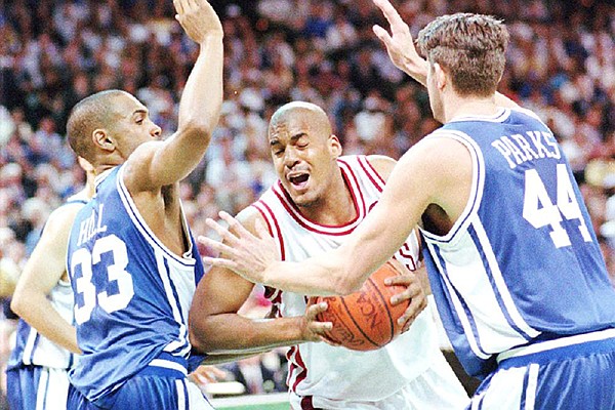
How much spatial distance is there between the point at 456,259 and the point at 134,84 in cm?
2132

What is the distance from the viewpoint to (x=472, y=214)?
7.33 m

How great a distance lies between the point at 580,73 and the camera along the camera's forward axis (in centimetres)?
3234

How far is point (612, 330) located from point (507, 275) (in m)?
0.48

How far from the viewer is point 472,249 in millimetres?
7395

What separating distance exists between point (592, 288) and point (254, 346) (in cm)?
215

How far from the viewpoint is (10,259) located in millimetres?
18469

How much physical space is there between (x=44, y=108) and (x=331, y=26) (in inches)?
282

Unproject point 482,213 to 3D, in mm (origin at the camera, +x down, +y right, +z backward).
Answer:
(31, 614, -7320)

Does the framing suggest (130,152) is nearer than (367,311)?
No

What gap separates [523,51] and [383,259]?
2563 cm

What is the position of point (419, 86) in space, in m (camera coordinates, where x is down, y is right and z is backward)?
(-1.76, 1.67, -30.97)

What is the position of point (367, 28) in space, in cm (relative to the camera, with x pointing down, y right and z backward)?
(-281, 95, -3309)

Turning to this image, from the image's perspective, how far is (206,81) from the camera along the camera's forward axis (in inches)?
336

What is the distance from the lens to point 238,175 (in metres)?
24.8

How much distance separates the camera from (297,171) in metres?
9.45

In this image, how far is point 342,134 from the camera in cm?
2898

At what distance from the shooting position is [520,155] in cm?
751

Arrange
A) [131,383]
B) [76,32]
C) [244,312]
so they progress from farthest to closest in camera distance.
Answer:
[76,32] → [244,312] → [131,383]

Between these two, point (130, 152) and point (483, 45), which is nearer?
point (483, 45)

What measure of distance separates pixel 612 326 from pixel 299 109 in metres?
2.65

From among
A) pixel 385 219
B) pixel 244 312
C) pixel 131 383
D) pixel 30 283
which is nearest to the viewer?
pixel 385 219

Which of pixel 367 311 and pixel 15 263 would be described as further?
pixel 15 263
